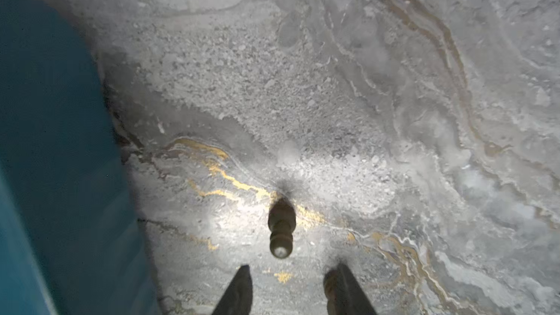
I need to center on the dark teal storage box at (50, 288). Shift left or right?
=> left
